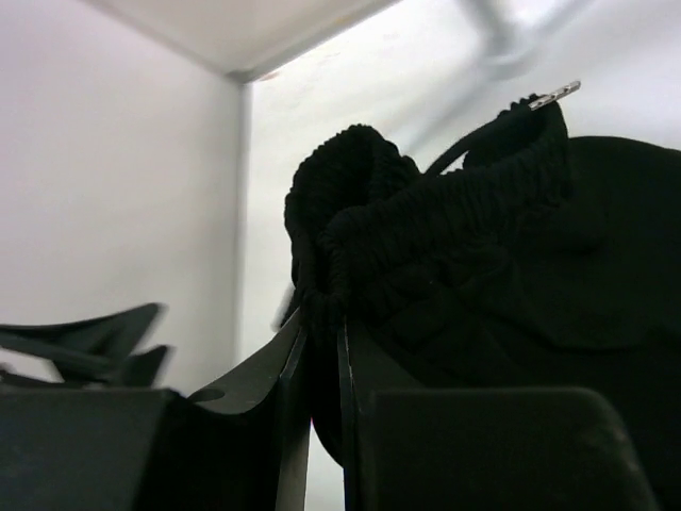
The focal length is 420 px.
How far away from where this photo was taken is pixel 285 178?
0.66 m

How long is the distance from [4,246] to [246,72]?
49.5 centimetres

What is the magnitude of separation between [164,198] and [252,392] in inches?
26.41

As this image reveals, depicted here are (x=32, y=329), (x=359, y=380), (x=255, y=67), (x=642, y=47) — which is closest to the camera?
(x=359, y=380)

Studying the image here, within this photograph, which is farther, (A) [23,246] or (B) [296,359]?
(A) [23,246]

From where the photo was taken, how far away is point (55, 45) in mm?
565

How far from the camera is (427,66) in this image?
20.31 inches

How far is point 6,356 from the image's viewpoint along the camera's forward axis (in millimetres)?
488

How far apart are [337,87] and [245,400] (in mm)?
605

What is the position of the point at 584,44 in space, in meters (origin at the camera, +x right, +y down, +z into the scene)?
(0.235, -0.208, 0.403)

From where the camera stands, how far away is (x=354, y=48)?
59.8 cm

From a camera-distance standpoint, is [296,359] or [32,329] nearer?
[296,359]

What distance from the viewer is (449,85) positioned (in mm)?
490

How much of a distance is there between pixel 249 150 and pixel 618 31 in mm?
540

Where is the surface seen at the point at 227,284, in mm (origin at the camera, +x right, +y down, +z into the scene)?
(-209, 47, 760)

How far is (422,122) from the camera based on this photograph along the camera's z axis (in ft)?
1.63

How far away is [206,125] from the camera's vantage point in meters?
0.75
